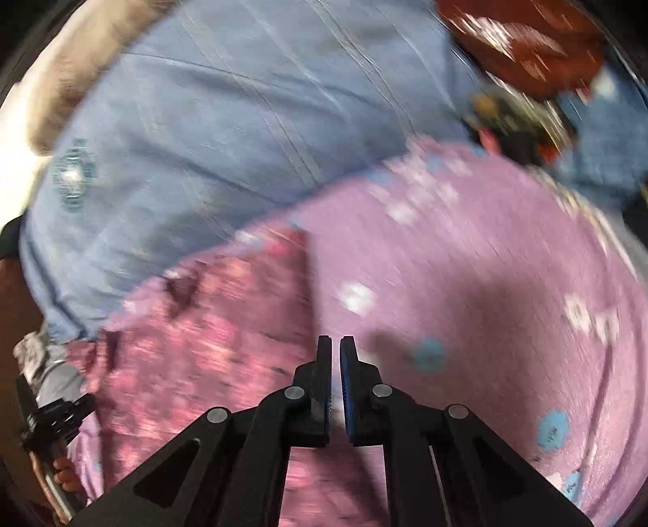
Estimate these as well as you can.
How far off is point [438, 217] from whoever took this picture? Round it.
The depth is 8 in.

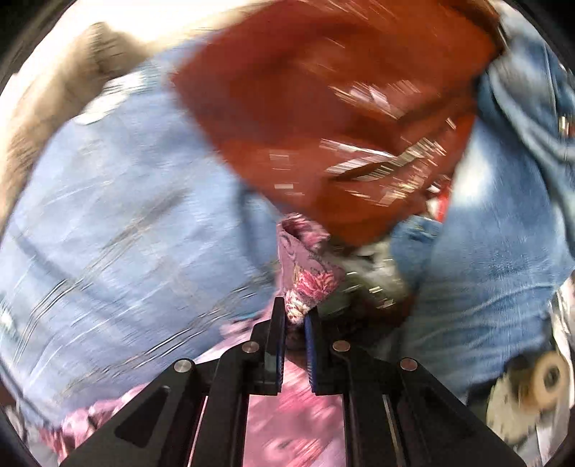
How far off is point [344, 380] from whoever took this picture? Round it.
The depth is 3 in.

